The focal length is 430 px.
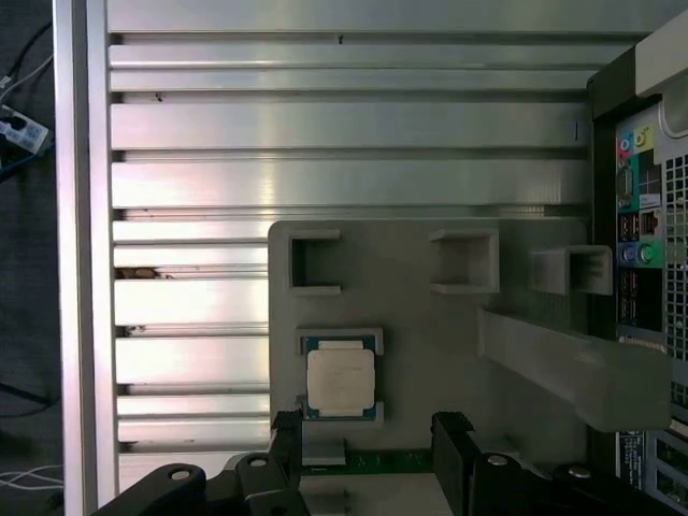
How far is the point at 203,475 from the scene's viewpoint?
100mm

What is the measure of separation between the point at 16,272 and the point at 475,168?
1230mm

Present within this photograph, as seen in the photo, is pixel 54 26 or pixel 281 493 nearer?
pixel 281 493

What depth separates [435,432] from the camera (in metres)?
0.139

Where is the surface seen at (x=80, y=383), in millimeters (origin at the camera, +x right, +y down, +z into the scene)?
(-179, 82, 286)

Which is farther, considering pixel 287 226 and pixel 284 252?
pixel 287 226

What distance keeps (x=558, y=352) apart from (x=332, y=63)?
228 mm

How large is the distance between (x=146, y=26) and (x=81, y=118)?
0.077m

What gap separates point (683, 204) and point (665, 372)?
12.4 centimetres

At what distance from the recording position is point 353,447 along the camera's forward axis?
0.937 feet

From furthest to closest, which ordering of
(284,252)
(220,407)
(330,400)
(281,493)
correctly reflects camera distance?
1. (220,407)
2. (330,400)
3. (284,252)
4. (281,493)

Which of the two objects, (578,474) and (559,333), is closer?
(578,474)

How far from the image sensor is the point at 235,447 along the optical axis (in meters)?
0.292

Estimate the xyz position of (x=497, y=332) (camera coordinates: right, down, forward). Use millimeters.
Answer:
(95, 43, 262)

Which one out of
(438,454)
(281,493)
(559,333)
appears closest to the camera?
(281,493)

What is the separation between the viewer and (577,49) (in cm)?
29.3

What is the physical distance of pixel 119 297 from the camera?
287 millimetres

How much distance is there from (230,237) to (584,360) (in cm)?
21.9

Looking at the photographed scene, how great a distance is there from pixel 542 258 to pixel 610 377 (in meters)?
0.134

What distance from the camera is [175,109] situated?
0.286 meters

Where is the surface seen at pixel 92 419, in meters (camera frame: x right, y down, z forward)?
(-0.172, 0.107, 0.289)

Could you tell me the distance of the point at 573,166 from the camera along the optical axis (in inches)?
11.60

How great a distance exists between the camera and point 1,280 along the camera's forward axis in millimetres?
1085
